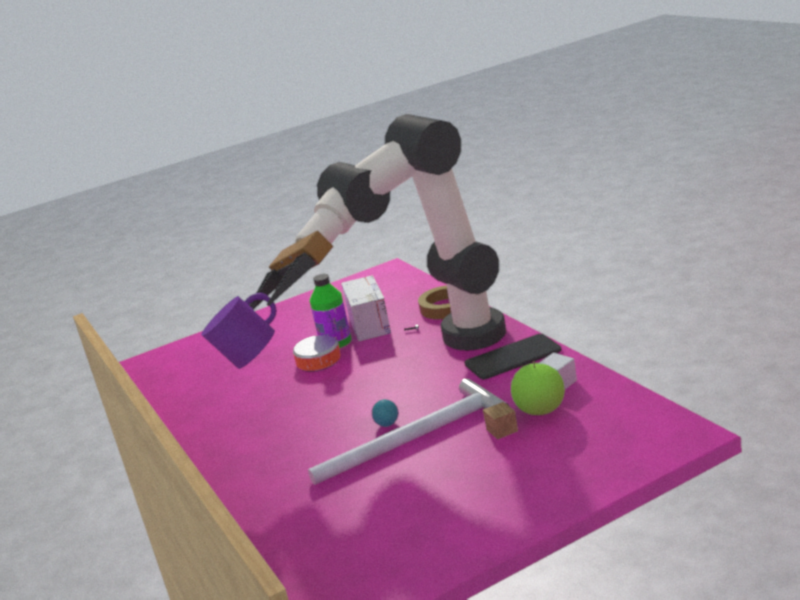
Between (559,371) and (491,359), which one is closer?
(559,371)

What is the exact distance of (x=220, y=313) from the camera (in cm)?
158.2

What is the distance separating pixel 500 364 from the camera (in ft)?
5.714

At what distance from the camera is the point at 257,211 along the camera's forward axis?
4.918m

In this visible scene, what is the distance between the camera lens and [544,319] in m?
3.312

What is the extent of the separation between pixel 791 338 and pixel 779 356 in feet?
0.364

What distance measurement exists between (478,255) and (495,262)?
0.140ft

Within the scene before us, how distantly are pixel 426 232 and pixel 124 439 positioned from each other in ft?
8.053

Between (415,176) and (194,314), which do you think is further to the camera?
(194,314)

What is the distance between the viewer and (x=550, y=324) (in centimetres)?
327.2

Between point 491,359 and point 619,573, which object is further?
point 619,573

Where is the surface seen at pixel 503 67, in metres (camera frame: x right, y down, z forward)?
(0.696, -1.563, 6.846)

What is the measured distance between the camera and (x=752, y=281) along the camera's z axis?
329.3 cm

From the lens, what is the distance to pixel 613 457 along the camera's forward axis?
145.0 centimetres

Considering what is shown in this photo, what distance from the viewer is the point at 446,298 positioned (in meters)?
2.045

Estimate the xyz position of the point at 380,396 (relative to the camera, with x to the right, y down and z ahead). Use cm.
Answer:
(-3.3, 16.4, 173.2)

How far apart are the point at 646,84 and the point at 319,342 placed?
438.3cm
